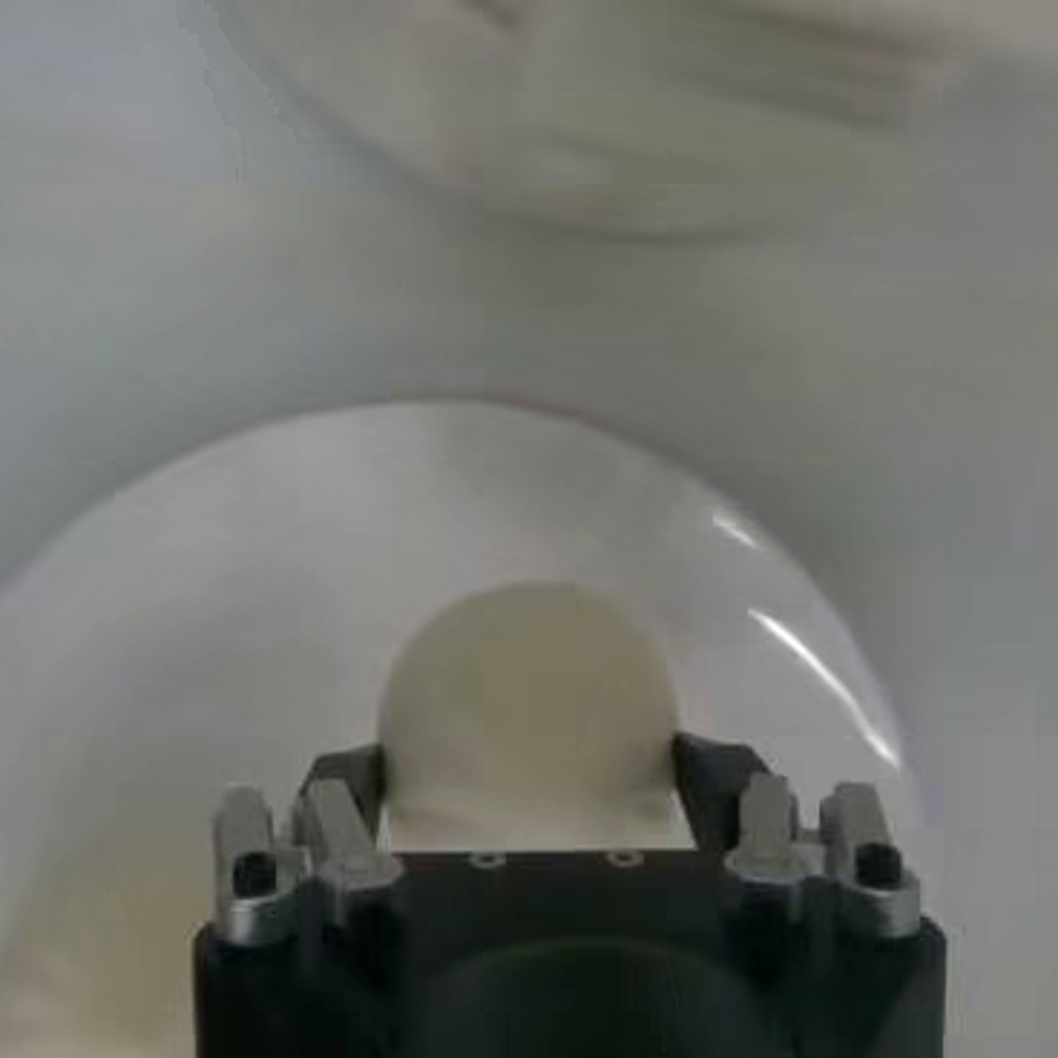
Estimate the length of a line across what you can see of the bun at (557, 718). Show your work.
True span ≈ 7.1 cm
Opposite edges: (378, 718), (677, 718)
Span in the image = 677 - 378 = 299 px
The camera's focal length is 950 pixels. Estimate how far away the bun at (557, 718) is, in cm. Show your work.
Depth = focal length * true span / span in the image = 950 * 7.1 / 299 = 22.6 cm
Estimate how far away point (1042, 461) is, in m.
0.33
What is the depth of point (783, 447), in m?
0.31
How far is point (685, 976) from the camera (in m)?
0.13
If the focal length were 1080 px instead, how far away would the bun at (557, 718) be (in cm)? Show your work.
Depth = focal length * true span / span in the image = 1080 * 7.1 / 299 = 25.6 cm
